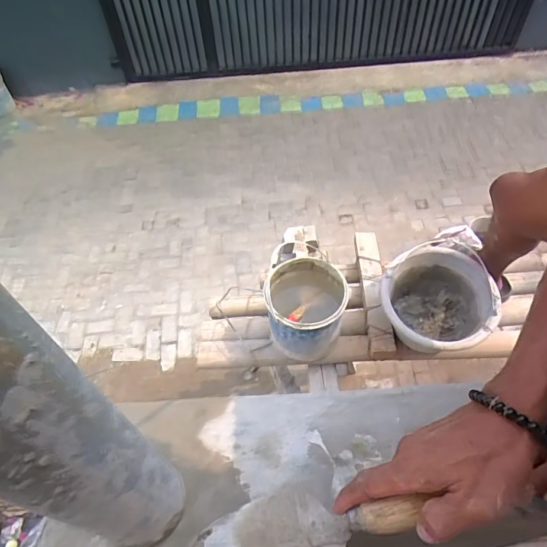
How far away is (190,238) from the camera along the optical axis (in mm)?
2911

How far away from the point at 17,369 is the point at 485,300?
0.982 meters

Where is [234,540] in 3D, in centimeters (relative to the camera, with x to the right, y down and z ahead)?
(-3.3, 22.4, 35.7)

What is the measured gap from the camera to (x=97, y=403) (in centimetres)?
23.6

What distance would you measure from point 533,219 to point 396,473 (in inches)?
21.65

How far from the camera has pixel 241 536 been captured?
0.359m

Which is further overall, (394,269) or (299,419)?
(394,269)

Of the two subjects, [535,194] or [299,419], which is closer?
[299,419]

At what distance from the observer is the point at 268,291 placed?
3.048ft

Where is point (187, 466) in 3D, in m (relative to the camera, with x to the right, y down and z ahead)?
(-0.085, 0.191, 0.422)

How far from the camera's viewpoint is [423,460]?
296mm

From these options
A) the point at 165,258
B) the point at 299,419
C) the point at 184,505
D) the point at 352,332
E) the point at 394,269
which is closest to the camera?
the point at 184,505

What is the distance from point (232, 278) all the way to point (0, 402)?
2628 millimetres

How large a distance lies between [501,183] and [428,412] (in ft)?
1.481

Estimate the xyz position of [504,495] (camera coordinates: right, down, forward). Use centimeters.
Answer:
(14.5, 14.0, 26.9)

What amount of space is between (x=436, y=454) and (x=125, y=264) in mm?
2702

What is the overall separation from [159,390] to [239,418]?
201.3 cm

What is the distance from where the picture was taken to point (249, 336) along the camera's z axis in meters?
1.067

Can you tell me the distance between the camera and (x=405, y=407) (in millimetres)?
456

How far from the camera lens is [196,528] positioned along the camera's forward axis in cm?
37.9

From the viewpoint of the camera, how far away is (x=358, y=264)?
1155mm

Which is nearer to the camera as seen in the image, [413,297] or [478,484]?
[478,484]

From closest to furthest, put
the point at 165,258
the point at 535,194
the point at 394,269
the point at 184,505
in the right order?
the point at 184,505 → the point at 535,194 → the point at 394,269 → the point at 165,258
